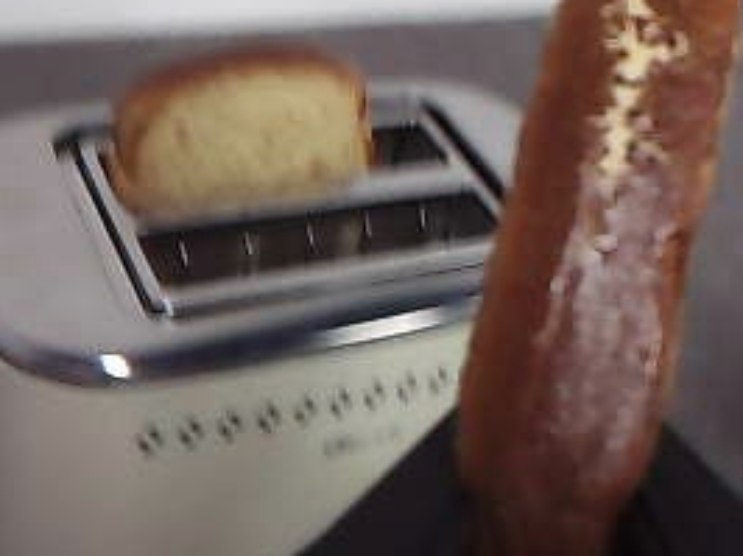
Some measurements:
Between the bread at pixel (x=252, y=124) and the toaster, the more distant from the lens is the bread.
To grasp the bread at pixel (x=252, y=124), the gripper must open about 2.4 in.
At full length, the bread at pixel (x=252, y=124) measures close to 3.9 in.
